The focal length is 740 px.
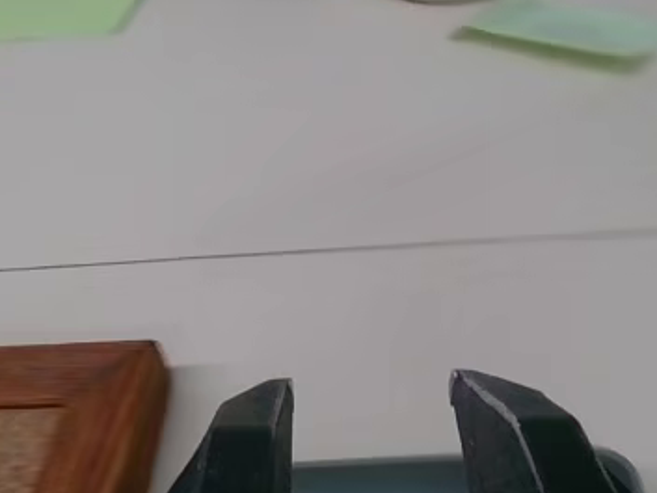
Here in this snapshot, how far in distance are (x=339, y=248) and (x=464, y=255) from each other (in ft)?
0.119

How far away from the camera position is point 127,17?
37.0 cm

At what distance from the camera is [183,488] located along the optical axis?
69 mm

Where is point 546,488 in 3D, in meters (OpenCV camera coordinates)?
(0.020, 0.023, 0.067)

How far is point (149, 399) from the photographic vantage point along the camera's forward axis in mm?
166

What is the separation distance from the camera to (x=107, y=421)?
15.8cm

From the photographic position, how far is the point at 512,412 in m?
0.079

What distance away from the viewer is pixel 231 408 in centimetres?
8.2

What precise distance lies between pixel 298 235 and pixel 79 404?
88 millimetres

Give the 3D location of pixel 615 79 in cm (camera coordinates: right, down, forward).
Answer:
(10.5, -6.1, 27.8)

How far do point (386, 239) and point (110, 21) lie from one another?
0.724 feet

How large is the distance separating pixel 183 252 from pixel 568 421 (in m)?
0.165

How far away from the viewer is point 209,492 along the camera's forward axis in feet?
0.219

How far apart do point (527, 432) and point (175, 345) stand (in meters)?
0.132

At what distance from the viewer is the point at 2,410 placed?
166 mm

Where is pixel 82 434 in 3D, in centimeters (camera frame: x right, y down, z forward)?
(-5.4, 4.1, 15.7)

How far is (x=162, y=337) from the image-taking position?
195 millimetres
